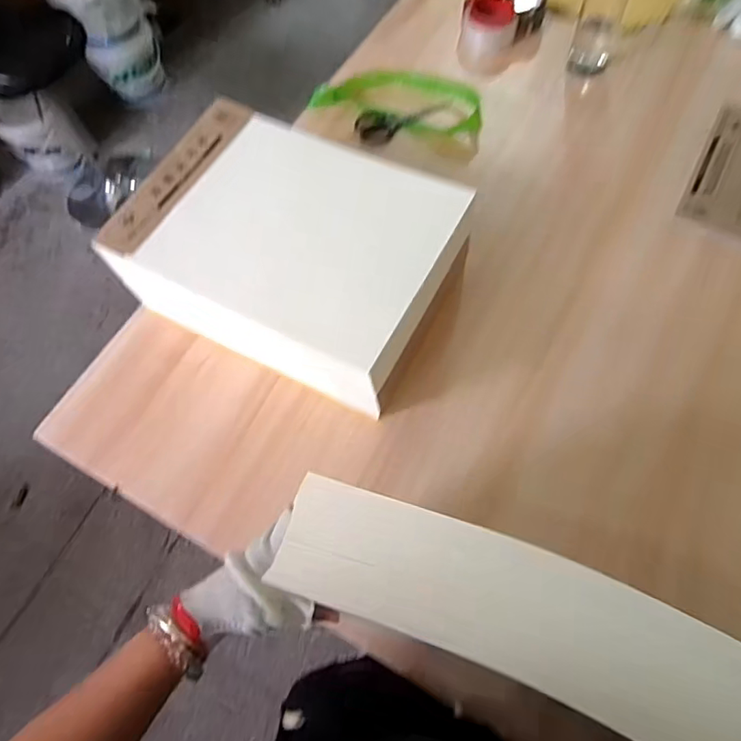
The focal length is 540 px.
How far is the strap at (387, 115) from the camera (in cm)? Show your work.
Edges: (307, 105), (482, 112)
Actual size ≈ 28.5 cm
Size in the image = √((482 - 307)² + (112 - 105)²) = 175 px
Distance = focal length · actual size / size in the image = 540 · 28.5 / 175 = 87.9 cm
